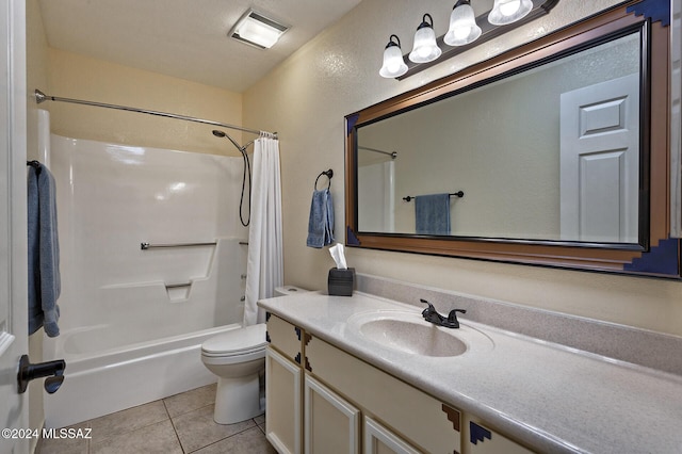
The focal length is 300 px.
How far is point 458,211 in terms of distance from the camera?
1.34 metres

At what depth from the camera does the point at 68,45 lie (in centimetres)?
232

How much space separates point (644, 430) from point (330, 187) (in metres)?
1.70

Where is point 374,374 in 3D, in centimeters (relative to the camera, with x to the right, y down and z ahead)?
(11, 47, 97)

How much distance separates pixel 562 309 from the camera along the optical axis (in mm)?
1028

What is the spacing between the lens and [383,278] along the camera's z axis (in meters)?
1.63

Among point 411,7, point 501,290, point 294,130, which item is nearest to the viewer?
point 501,290

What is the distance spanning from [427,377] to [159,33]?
2689mm

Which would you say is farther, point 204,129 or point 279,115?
point 204,129

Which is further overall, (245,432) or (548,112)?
(245,432)

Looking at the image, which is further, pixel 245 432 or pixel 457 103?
pixel 245 432

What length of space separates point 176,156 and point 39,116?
0.96 meters

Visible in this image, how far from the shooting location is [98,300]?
2.34 meters

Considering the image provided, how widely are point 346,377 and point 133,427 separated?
5.23 feet

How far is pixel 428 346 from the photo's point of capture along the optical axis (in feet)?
4.08

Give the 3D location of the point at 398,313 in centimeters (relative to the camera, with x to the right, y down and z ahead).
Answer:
(26, 40, 139)

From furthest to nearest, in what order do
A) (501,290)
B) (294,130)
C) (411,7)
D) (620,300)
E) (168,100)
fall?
(168,100)
(294,130)
(411,7)
(501,290)
(620,300)

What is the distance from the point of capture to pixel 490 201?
1.24 metres

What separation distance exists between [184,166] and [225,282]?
114 centimetres

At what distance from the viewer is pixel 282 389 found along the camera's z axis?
144 centimetres

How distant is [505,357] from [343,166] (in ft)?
4.40

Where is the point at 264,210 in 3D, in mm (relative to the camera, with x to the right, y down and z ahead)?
(-601, -130, 2398)

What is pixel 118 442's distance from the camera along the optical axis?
1.68 m
